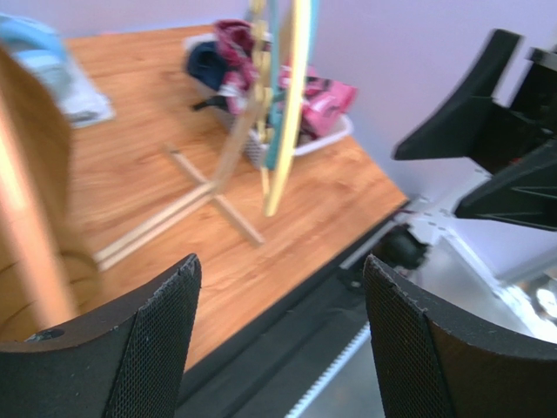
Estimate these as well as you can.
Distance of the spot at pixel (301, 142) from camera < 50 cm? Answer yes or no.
No
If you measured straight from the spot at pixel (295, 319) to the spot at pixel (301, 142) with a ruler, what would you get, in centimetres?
Around 38.0 cm
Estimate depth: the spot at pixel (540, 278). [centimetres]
Around 91.2 cm
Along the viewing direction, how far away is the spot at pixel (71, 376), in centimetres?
Around 5.8 cm
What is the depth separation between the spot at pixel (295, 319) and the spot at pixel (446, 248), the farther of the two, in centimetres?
Around 27.0 cm
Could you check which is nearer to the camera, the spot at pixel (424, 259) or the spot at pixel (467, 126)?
The spot at pixel (467, 126)
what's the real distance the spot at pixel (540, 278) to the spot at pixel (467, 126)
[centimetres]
Around 83.0 cm
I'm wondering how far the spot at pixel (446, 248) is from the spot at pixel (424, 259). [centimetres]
Around 29.5 cm
